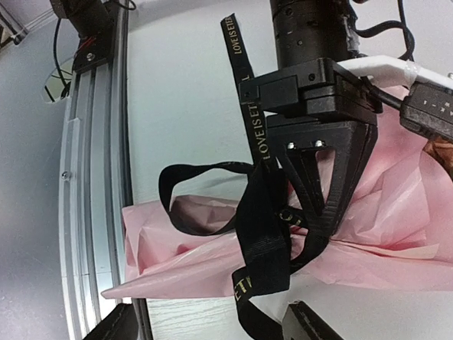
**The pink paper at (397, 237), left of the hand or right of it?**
Should be right.

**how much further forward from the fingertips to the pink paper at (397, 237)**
Still 0.060 m.

